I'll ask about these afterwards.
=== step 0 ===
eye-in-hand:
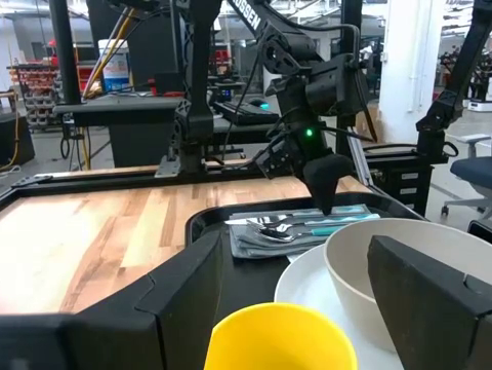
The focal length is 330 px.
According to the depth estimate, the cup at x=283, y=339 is 9 inches from the camera.
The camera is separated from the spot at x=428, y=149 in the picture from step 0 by 33 inches.
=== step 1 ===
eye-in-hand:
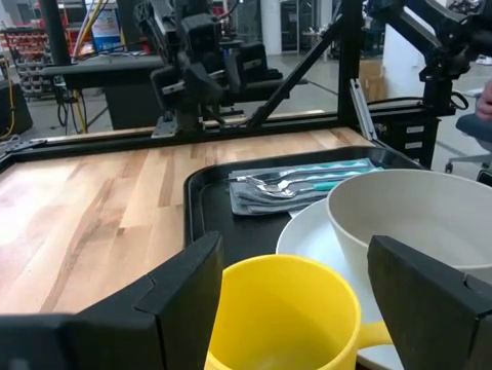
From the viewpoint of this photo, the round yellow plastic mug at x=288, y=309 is 9 inches away.
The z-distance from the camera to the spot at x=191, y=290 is 3 inches.
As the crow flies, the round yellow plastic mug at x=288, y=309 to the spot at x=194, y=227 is 8 inches.
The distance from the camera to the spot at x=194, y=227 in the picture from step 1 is 16 inches.
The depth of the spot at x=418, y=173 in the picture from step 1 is 14 inches.
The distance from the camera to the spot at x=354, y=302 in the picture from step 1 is 7 inches.
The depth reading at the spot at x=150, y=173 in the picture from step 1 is 24 inches.
